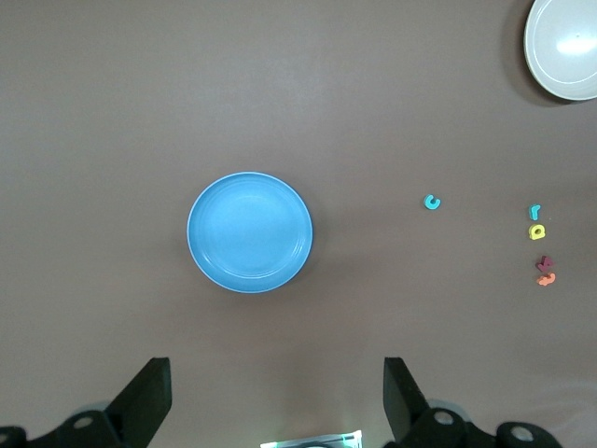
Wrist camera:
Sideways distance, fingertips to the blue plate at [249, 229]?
I'd say 76 millimeters to the left.
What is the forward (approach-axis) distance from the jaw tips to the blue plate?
Looks like 435 millimeters.
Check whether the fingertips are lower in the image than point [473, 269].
Yes.
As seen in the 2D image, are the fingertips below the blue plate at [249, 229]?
Yes.
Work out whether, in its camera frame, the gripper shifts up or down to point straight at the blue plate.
Camera frame says up.
